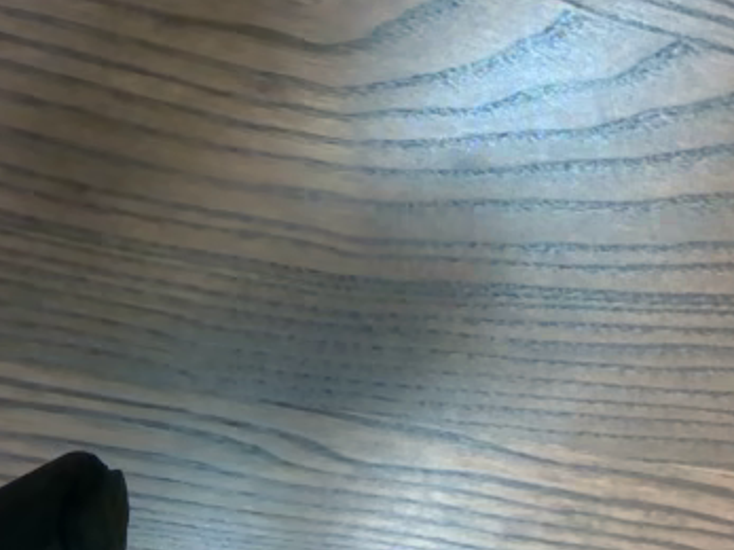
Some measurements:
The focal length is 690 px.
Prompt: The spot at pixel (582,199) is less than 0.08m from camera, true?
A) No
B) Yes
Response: A) No

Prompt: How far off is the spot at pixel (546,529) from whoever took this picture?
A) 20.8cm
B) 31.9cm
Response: A) 20.8cm

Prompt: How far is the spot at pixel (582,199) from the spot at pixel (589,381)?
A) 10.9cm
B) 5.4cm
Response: B) 5.4cm

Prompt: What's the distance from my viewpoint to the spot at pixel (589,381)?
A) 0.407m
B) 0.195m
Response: B) 0.195m

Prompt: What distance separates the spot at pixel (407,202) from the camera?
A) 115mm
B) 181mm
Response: B) 181mm

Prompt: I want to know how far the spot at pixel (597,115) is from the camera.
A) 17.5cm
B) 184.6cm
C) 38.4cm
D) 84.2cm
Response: A) 17.5cm

